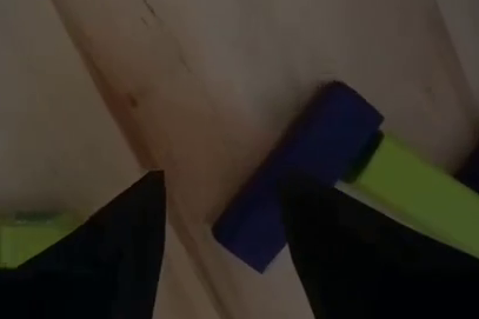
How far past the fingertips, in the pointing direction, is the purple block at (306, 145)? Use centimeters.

approximately 3.2 cm

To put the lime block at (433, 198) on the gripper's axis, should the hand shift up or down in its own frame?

down

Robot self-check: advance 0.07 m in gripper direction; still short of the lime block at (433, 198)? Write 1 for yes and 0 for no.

0

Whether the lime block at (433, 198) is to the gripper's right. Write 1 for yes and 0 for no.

1

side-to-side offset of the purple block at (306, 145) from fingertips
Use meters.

0.032 m right

